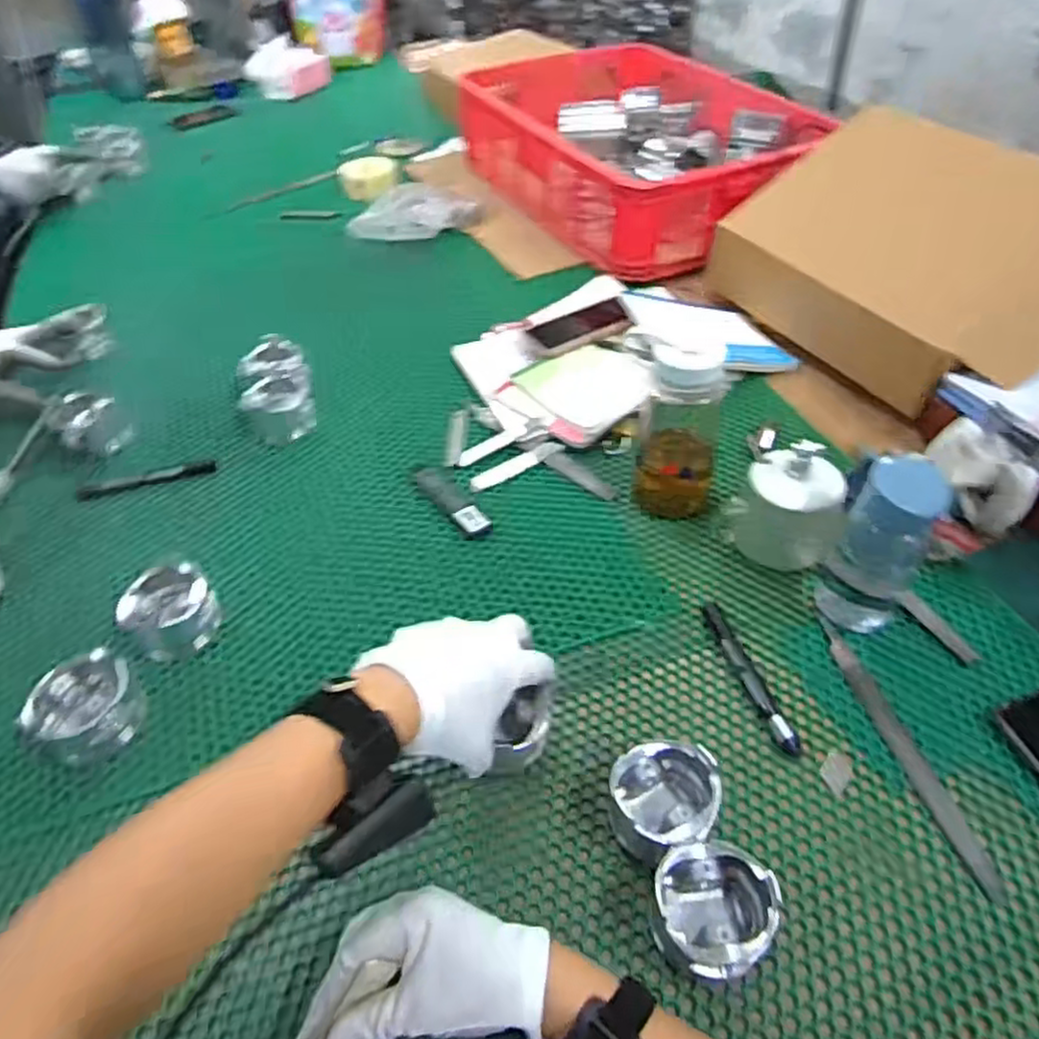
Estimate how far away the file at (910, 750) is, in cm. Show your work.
Opposite edges: (820, 622), (1005, 903)
Real size ≈ 26.2 cm
Size in the image = √((1005 − 820)² + (903 − 622)²) = 336 px
Focal length ≈ 720 px
Depth = focal length × real size ÷ size in the image = 720 × 26.2 ÷ 336 = 56.1 cm
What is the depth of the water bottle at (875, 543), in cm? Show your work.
Opposite edges: (923, 455), (843, 629)
Real size ≈ 15.8 cm
Size in the image = √((923 − 843)² + (629 − 455)²) = 192 px
Depth = focal length × real size ÷ size in the image = 720 × 15.8 ÷ 192 = 59.2 cm
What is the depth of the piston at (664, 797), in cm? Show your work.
Opposite edges: (655, 741), (655, 868)
Real size ≈ 9.0 cm
Size in the image = 868 − 741 = 127 px
Depth = focal length × real size ÷ size in the image = 720 × 9.0 ÷ 127 = 51.0 cm
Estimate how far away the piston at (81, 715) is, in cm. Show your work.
Opposite edges: (26, 740), (137, 680)
Real size ≈ 10.0 cm
Size in the image = √((137 − 26)² + (740 − 680)²) = 126 px
Depth = focal length × real size ÷ size in the image = 720 × 10.0 ÷ 126 = 57.1 cm
